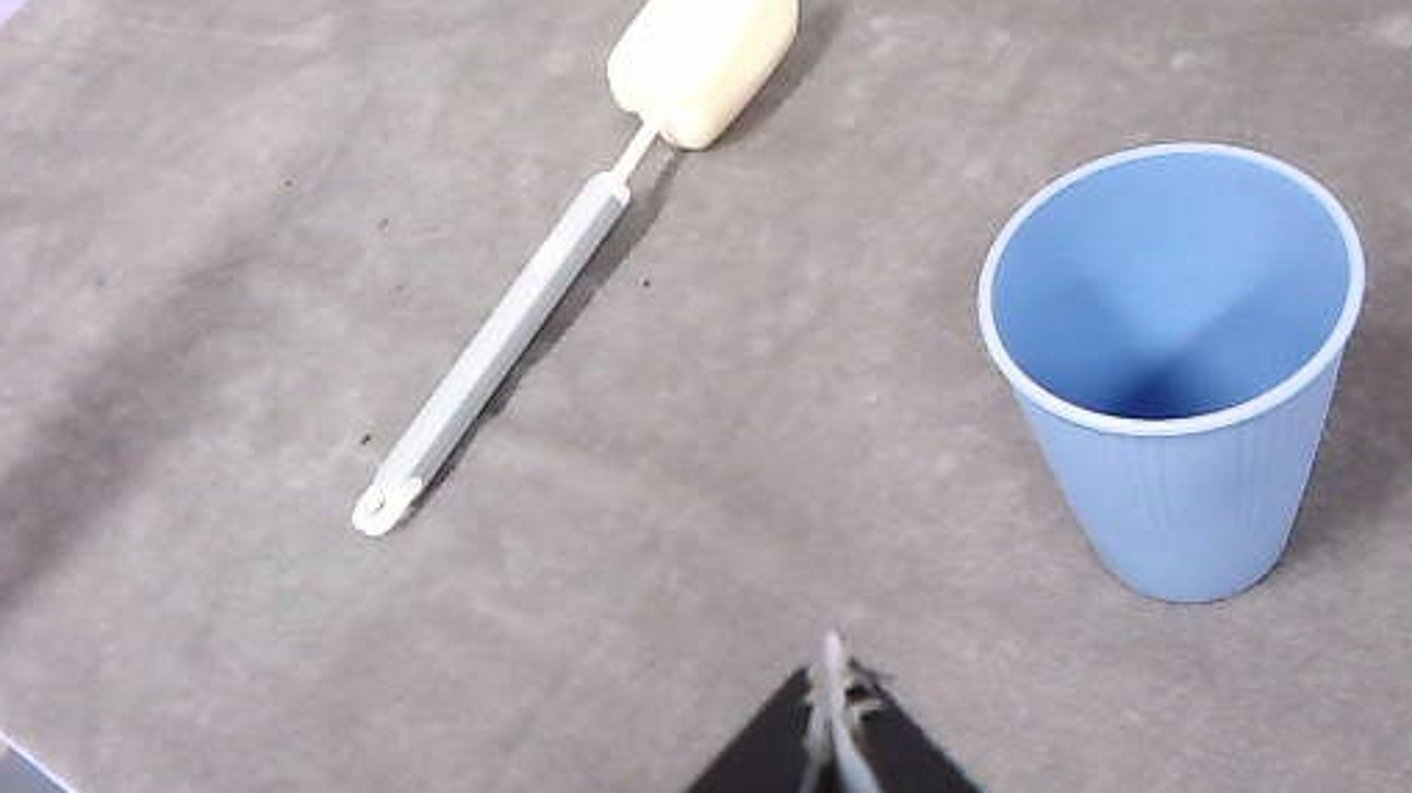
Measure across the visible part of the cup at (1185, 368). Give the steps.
Actual span ≈ 7.9 cm
Edges: (977, 304), (1327, 412)
Apparent span = sqrt((1327 - 977)^2 + (412 - 304)^2) = 366 px
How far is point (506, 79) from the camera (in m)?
0.586
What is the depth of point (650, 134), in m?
0.508
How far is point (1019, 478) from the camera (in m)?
0.390
